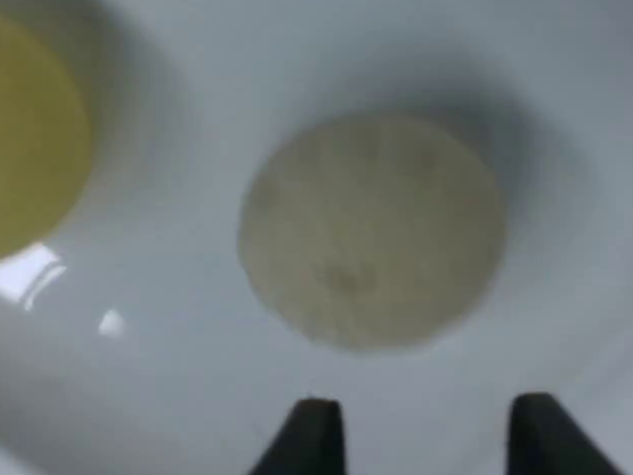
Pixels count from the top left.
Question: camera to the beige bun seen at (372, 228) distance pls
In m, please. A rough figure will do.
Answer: Approx. 0.19 meters.

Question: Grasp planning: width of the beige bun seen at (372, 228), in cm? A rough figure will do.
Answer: Approx. 6 centimeters.

